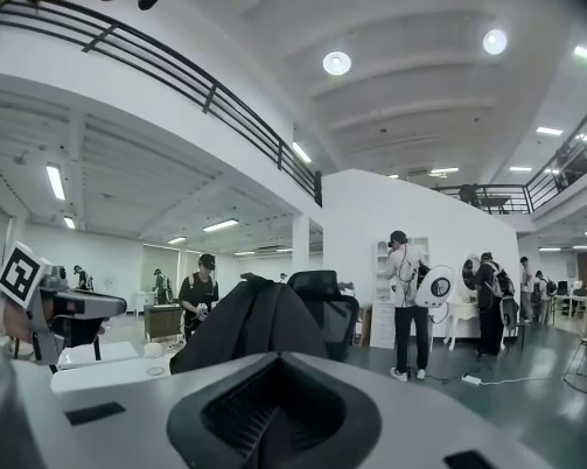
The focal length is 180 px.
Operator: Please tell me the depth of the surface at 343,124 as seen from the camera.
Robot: 17 feet
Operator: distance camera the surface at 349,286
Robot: 10 feet
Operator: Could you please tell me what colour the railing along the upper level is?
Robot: The railing is black.
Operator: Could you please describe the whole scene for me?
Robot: This is a wide, curved view of a large indoor hall with a high ceiling, bright lights and a railed upper level. Several people are standing around the room, some of them wearing gear on their backs. Part of a device with a dark, ridged recess fills the bottom of the view.
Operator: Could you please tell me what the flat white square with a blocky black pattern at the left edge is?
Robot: A square visual marker, like a fiducial tag.
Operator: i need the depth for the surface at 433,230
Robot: 9 feet
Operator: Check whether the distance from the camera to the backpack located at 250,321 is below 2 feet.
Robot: yes
